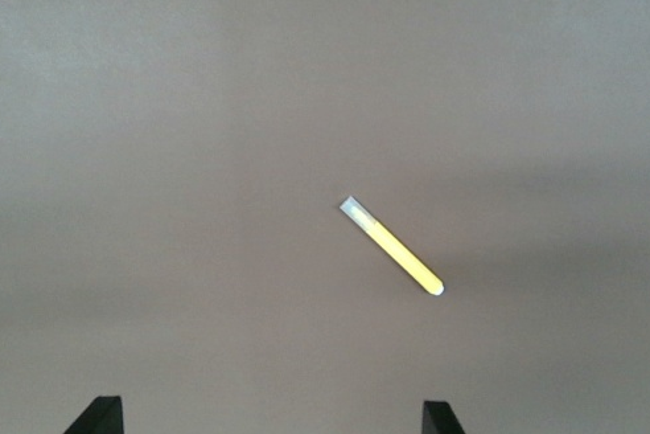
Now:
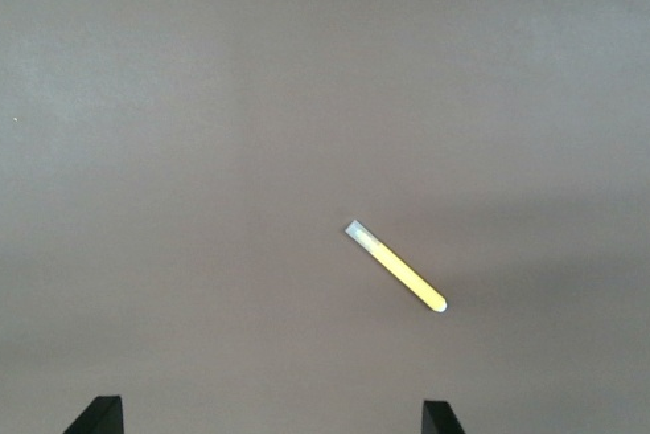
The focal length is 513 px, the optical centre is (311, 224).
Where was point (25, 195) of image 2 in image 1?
[6, 159]
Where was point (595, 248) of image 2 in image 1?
[604, 233]
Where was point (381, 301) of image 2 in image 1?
[375, 281]
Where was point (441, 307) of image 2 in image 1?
[438, 290]
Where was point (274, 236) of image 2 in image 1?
[265, 210]
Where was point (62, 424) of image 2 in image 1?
[48, 392]
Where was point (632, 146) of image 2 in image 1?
out of view
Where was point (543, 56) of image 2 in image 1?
[562, 24]
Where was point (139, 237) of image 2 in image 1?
[125, 207]
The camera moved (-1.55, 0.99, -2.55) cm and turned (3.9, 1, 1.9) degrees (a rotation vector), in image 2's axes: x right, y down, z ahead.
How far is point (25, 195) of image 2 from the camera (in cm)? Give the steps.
In image 1: (6, 159)
Lens distortion: small
Without the rotation = (6, 159) rotated by (-3.9, -1, -1.9) degrees = (-6, 204)
Parallax in x = -6 − 25 = -31 px
Pixels from centre = -6 − 311 = -317 px
Depth = (focal length × move right − pixels from centre × move ahead) / parallax = (513 × (-1.55) − (-317) × (-2.55)) / (-31) = (-795.15 − 808.35) / (-31) = -1603.5 / (-31) = 51.7 cm
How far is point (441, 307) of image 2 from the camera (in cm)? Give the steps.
In image 1: (438, 290)
Lens distortion: small
Without the rotation = (438, 290) rotated by (-3.9, -1, -1.9) degrees = (433, 321)
Parallax in y = 321 − 307 = 14 px
Pixels from centre = 321 − 224 = 97 px
Depth = (focal length × move down − pixels from centre × move ahead) / parallax = (513 × 0.99 − 97 × (-2.55)) / 14 = (507.87 − (-247.35)) / 14 = 755.22 / 14 = 53.9 cm
